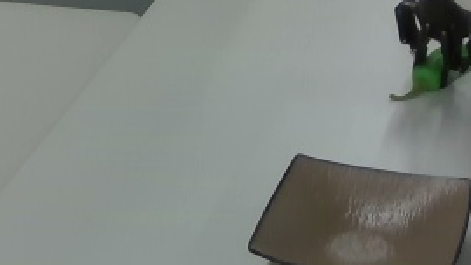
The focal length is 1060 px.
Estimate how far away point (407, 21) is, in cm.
147.4
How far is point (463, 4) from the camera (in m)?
1.22
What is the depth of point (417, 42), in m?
1.48
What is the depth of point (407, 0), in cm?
146.5
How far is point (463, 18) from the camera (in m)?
1.39
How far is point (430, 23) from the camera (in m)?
1.43
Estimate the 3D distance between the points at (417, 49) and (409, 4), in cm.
6.8
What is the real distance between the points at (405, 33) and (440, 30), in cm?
7.0
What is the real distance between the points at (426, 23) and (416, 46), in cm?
5.6
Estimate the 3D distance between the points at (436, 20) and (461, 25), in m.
0.04
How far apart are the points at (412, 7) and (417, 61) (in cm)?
8.6
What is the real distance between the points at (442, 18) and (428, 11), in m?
0.02
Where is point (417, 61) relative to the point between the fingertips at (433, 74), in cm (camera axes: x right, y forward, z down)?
-2.4, -0.8, -1.6
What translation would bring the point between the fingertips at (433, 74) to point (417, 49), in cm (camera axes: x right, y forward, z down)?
-3.0, -2.7, -3.0
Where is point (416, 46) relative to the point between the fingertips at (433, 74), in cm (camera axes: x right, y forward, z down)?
-3.3, -2.9, -3.4
